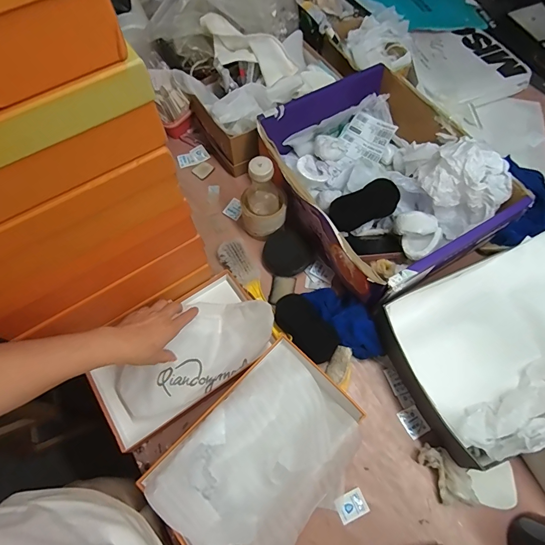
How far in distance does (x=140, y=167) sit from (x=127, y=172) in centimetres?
1.4

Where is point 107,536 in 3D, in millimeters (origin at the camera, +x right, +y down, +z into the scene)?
(-181, 290, 393)

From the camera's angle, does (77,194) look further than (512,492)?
No

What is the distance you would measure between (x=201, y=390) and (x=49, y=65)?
472 mm

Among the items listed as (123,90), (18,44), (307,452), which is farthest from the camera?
(307,452)

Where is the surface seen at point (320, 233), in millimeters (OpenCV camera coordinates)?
(86, -70, 650)

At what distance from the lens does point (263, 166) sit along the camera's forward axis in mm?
581

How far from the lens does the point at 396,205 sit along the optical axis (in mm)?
660

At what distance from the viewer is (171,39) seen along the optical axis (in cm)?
76.2

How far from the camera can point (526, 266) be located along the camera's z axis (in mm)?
592

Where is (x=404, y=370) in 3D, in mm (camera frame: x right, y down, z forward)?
(221, 164, 601)

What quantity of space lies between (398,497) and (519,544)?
0.164 m

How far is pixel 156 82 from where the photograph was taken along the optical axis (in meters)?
0.812

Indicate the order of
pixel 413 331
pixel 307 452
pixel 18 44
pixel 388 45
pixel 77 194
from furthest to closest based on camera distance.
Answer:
pixel 388 45, pixel 413 331, pixel 307 452, pixel 77 194, pixel 18 44

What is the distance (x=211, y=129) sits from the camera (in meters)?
0.785

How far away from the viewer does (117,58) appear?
0.925ft

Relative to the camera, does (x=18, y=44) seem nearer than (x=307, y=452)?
Yes

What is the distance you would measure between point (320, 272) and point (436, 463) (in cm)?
36.2

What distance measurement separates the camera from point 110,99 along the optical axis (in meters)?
0.297

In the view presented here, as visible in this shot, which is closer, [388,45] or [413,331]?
[413,331]

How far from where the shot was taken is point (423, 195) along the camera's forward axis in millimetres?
651

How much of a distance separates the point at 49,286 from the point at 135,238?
113 millimetres

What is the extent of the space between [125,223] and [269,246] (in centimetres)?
32.8
